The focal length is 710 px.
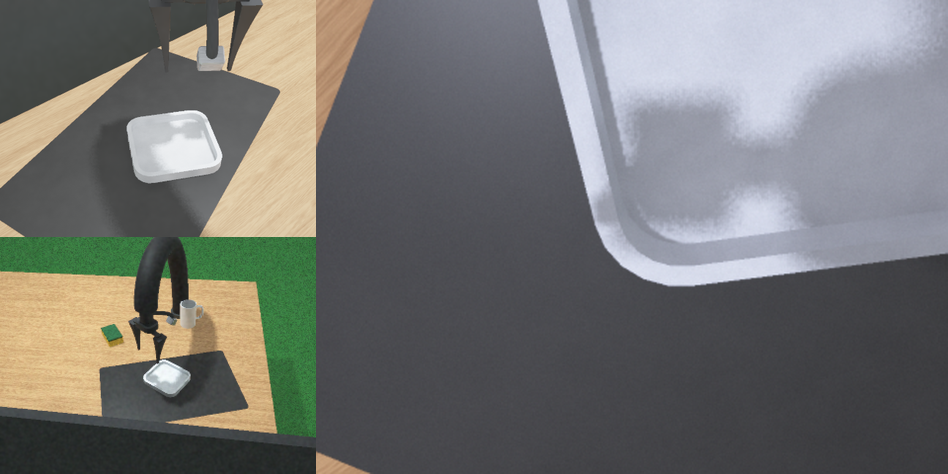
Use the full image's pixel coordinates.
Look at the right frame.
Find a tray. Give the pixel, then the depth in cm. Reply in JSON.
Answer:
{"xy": [818, 91], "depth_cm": 21.4}

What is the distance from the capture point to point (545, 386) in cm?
28.4

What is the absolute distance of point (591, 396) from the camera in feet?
0.935

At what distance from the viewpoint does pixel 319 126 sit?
238mm

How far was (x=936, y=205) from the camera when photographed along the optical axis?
0.229 metres

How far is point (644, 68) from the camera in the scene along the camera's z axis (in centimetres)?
21.6

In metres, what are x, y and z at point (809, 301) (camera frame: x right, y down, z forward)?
(0.065, 0.024, 0.255)

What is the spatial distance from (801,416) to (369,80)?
0.201 metres

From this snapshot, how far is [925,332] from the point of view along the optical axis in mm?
258

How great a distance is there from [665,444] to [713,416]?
2.5 cm

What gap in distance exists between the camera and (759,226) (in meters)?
0.238

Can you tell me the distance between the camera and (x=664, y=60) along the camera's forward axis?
214 mm

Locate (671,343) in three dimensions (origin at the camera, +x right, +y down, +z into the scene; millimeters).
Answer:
(15, 41, 269)
